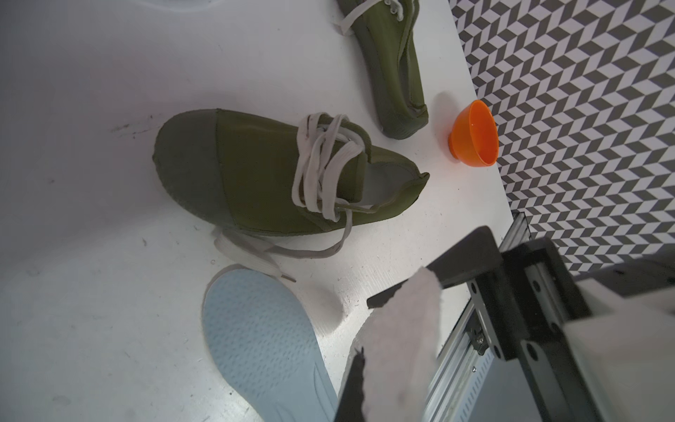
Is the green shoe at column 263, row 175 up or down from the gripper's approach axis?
Up
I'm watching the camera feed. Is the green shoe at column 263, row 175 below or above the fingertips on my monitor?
Above
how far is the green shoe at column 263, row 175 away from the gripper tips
Roughly 5.3 in
